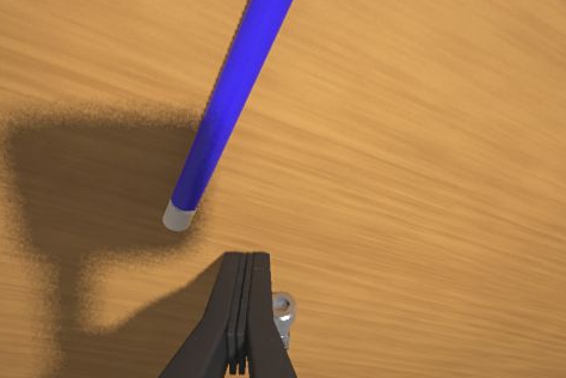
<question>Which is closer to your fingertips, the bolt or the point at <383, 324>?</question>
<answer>Go with the bolt.</answer>
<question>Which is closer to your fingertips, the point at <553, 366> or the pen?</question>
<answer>Go with the pen.</answer>
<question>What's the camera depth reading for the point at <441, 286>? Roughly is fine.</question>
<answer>The depth is 132 mm.</answer>
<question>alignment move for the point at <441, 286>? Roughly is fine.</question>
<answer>82 mm right and 19 mm down, roughly.</answer>
